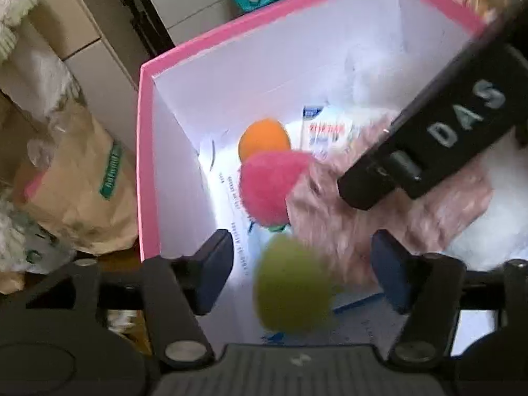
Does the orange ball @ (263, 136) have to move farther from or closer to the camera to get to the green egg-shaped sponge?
closer
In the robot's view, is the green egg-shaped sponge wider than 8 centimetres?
no
